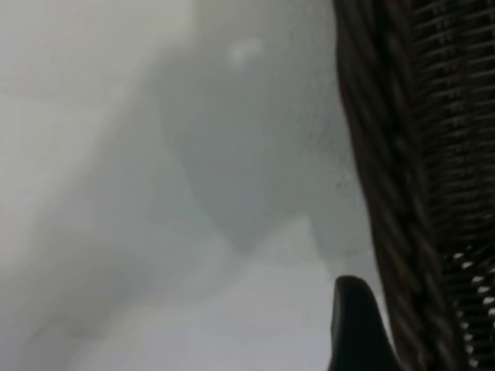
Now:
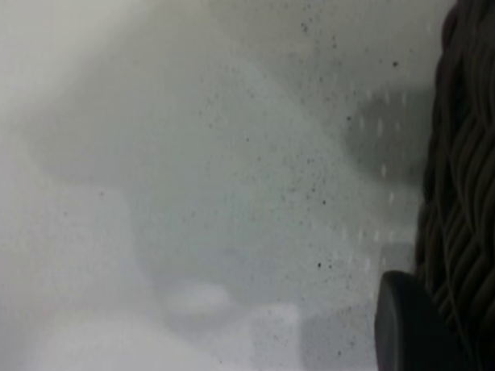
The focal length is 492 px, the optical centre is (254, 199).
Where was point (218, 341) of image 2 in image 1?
[277, 257]
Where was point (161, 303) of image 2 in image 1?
[233, 236]
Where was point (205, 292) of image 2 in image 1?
[260, 223]
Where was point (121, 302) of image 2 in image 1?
[207, 240]
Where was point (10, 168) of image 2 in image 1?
[125, 163]
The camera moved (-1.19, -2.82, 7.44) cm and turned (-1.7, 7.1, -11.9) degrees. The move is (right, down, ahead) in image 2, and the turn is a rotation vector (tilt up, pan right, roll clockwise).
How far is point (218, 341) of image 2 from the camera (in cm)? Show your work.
In image 1: (277, 257)
Lens distortion: small
Without the rotation = (277, 257) rotated by (1.7, -7.1, 11.9) degrees = (205, 240)
Disparity in y = 240 - 341 = -101 px
Pixels from centre = 240 - 199 = 41 px
Depth = (focal length × move down - pixels from centre × move ahead) / disparity = (492 × (-2.82) - 41 × 7.44) / (-101) = (-1387.44 - 305.04) / (-101) = -1692.48 / (-101) = 16.8 cm
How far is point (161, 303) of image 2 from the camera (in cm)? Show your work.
In image 1: (233, 236)
Lens distortion: small
Without the rotation = (233, 236) rotated by (1.7, -7.1, 11.9) degrees = (166, 210)
Disparity in y = 210 - 303 = -93 px
Pixels from centre = 210 - 199 = 11 px
Depth = (focal length × move down - pixels from centre × move ahead) / disparity = (492 × (-2.82) - 11 × 7.44) / (-93) = (-1387.44 - 81.84) / (-93) = -1469.28 / (-93) = 15.8 cm
